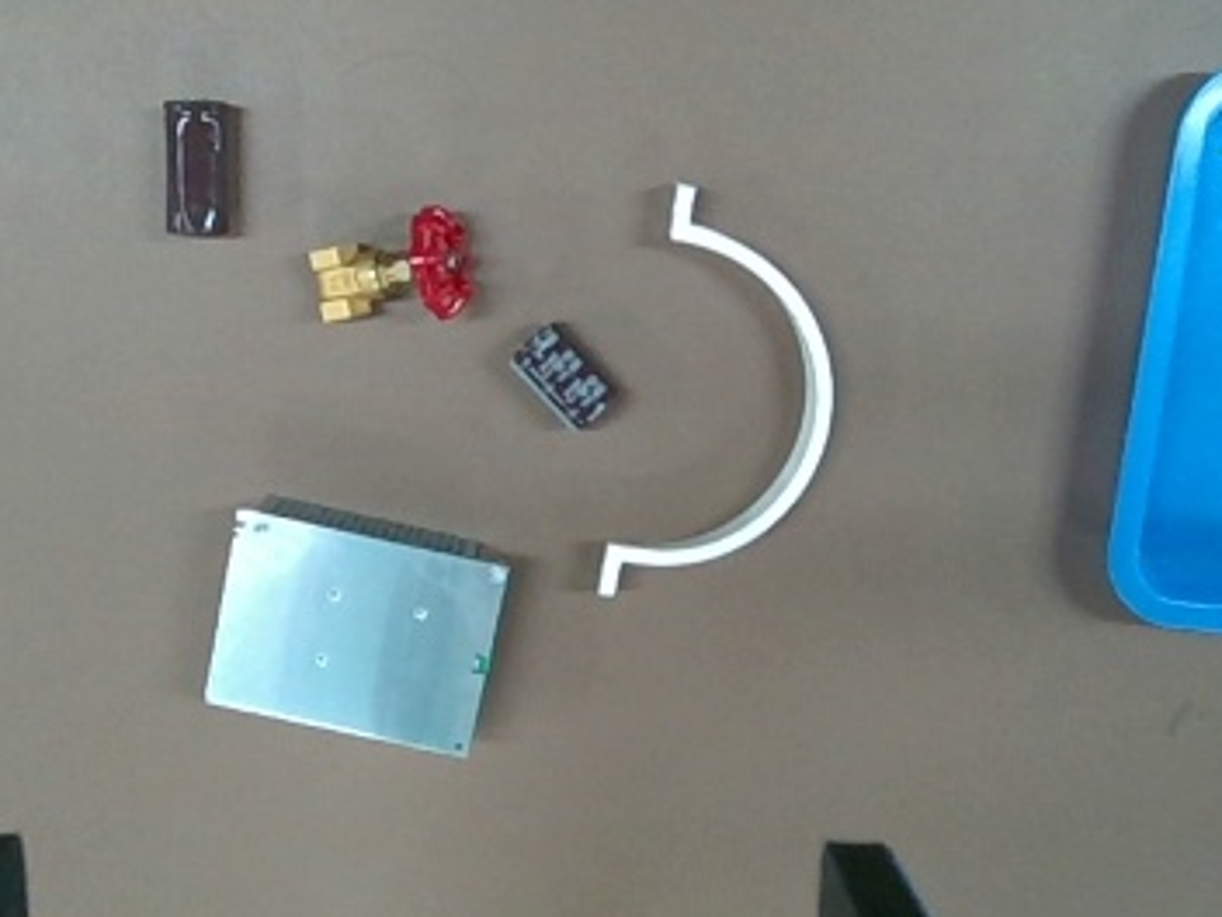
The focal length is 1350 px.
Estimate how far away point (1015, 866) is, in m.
0.685
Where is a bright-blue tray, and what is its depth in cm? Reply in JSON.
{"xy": [1171, 359], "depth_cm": 63.9}
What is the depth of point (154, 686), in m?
0.686
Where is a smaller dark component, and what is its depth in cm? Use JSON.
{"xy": [567, 380], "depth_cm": 62.8}
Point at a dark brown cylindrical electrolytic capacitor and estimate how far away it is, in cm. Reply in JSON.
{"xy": [206, 171], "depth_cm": 62.9}
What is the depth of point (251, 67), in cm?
63.6
